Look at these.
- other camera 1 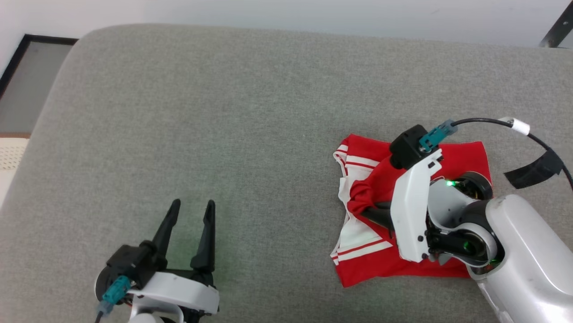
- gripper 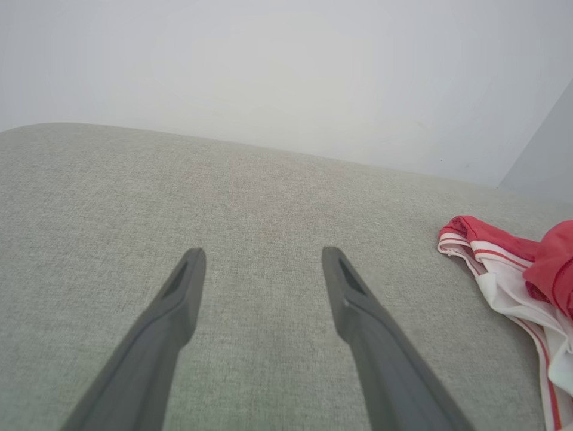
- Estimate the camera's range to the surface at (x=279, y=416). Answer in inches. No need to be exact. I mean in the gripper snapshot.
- roughly 6 inches
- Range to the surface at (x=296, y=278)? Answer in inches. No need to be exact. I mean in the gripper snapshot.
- roughly 8 inches
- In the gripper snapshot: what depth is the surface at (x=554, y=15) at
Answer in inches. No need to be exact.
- roughly 20 inches
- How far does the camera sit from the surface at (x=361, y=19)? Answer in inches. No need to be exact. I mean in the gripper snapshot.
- roughly 19 inches
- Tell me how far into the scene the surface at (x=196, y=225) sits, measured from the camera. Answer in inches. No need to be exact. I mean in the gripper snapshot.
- roughly 9 inches
